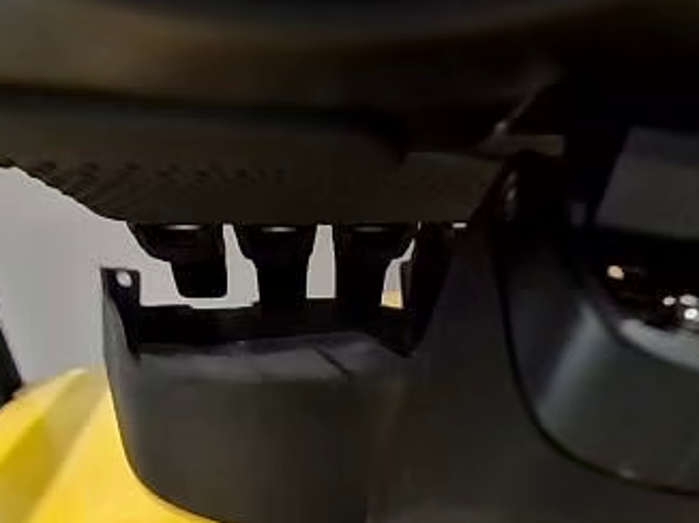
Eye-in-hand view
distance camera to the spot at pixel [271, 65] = 56 mm
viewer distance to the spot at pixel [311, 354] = 103 mm
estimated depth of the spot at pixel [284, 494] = 100 mm
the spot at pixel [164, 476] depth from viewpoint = 109 mm
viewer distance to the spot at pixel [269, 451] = 99 mm
